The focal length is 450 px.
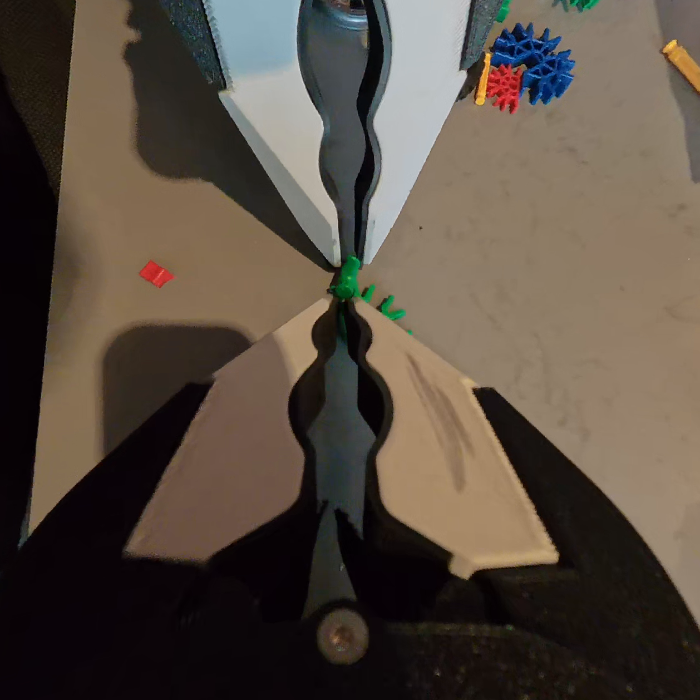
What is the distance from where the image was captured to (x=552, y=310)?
0.176m

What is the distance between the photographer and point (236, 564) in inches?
2.51

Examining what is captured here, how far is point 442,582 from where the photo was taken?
68mm

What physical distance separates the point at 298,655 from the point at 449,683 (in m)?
0.016

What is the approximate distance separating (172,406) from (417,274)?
0.355 feet

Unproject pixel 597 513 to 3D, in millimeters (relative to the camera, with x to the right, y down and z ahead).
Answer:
(39, 26, 71)

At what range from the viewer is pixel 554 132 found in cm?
19.7

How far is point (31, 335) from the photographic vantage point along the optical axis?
21.7cm

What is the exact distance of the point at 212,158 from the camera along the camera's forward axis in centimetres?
16.7

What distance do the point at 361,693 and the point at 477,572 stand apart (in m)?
0.023

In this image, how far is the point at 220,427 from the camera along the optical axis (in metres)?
0.085

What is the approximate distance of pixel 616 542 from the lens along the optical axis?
67mm

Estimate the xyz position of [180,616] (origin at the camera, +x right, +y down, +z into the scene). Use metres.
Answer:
(-0.022, 0.034, 0.057)

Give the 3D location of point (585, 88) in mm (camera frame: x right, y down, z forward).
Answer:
(107, -120, 207)

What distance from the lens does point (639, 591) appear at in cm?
6.1
